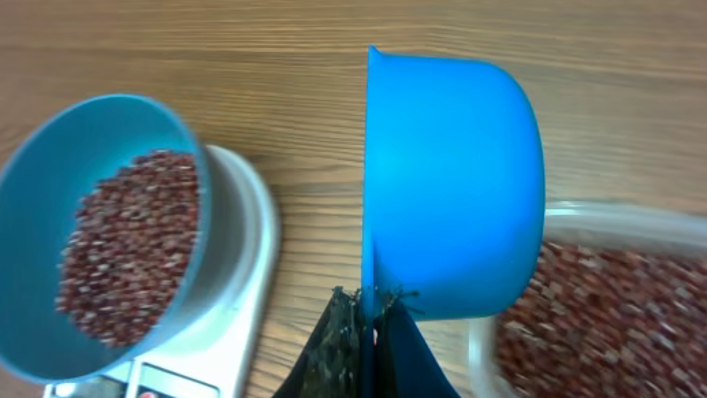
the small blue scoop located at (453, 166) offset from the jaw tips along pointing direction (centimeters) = 2.4
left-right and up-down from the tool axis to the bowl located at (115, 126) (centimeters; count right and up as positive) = [-18.2, -3.6]
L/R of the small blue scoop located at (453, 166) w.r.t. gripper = right
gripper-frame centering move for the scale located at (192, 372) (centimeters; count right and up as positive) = [-12.7, -18.6]
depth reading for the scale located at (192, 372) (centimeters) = 29.8
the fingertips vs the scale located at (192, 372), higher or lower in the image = higher
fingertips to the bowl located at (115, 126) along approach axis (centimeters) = 21.2
